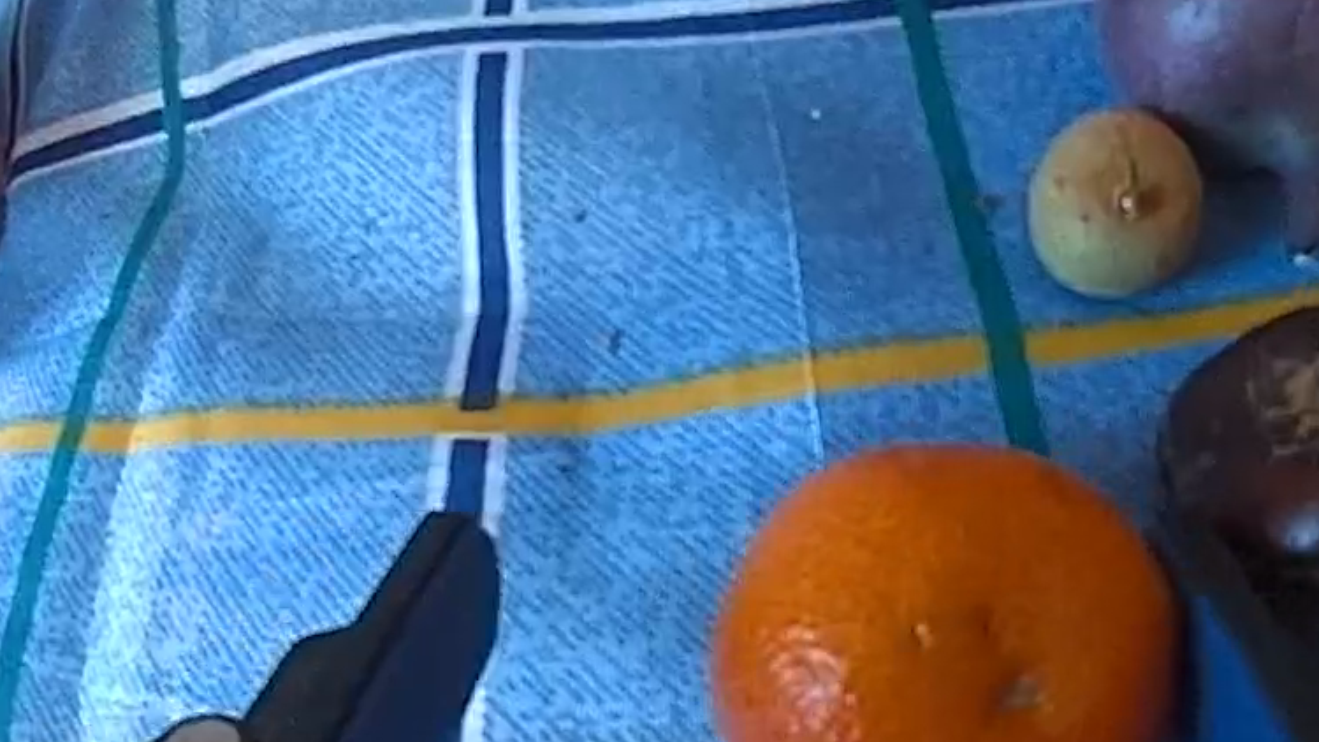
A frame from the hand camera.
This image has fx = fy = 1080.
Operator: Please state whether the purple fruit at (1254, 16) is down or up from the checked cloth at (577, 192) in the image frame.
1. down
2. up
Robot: 2
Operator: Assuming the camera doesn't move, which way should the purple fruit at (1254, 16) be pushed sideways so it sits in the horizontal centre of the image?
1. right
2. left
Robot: 2
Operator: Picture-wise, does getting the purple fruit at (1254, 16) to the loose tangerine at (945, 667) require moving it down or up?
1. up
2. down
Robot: 2
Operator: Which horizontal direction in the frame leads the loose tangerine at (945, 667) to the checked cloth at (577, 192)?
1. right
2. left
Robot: 2
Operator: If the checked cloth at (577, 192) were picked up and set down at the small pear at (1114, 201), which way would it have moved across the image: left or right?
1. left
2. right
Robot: 2
